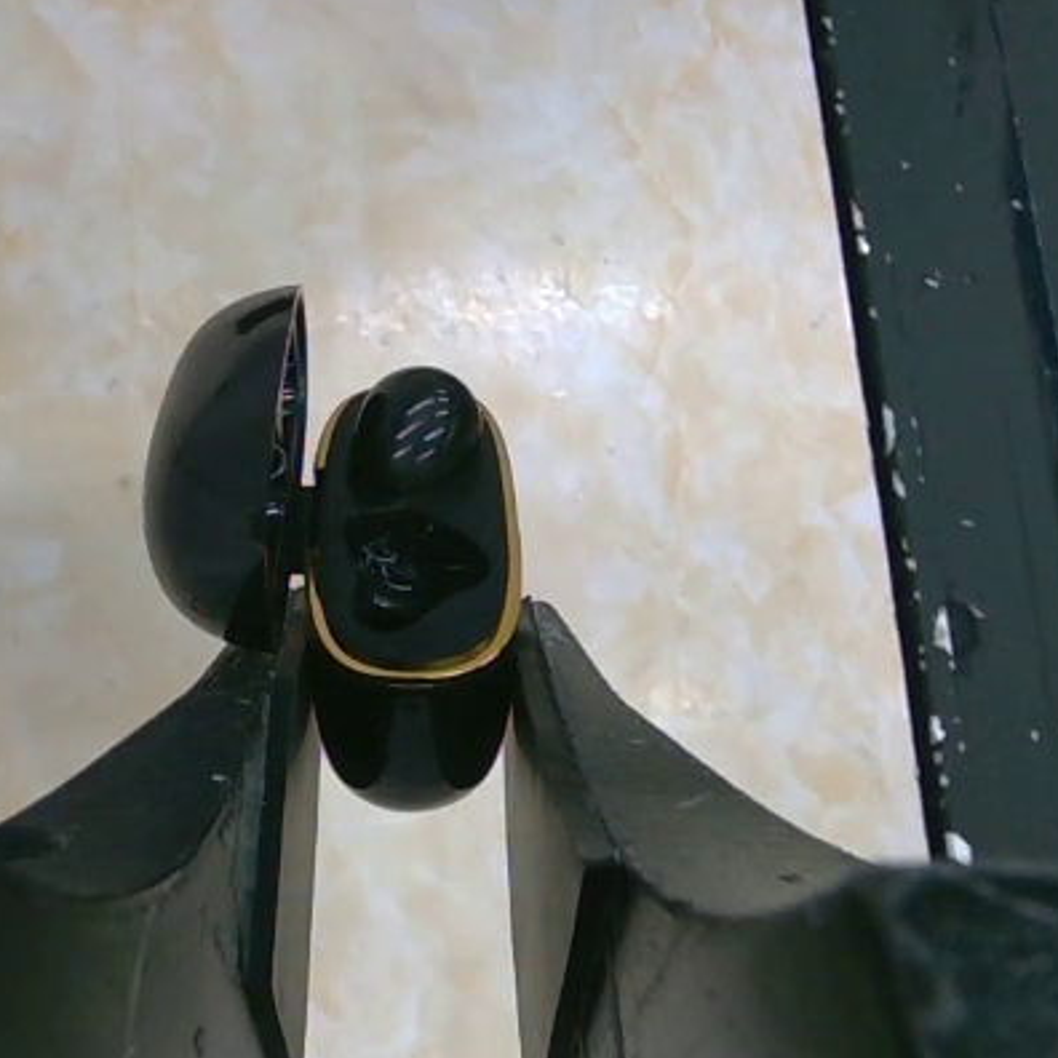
Q: Hey, how wide's the small dark earbud near [418, 434]?
A: 0.5in
Q: Can you estimate how wide the lid near [228, 428] actually is?
A: 0.6in
Q: How far is the lid near [228, 428] from me, looking through this camera?
A: 4.8in
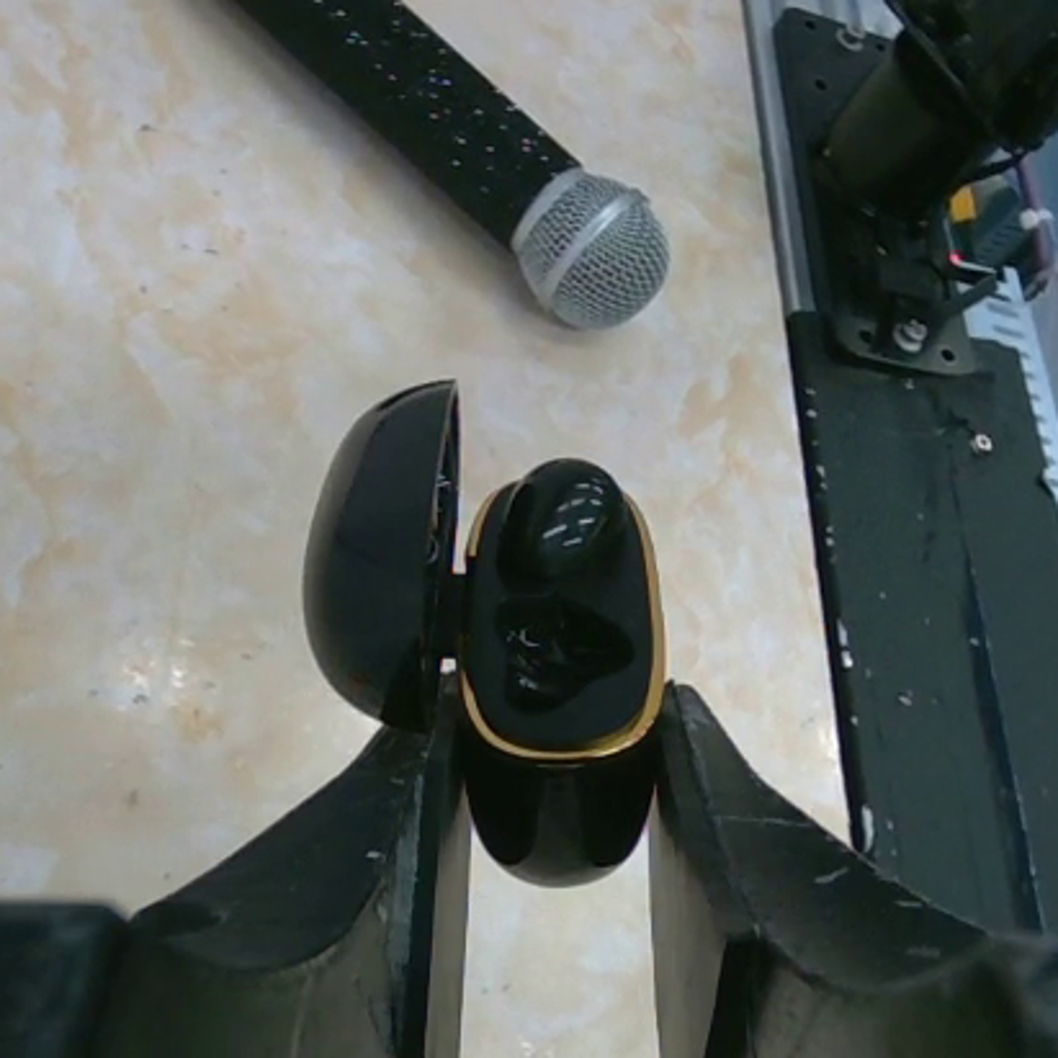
Q: How far is the black microphone near [572, 220] from me, looking through this camera?
A: 14.5in
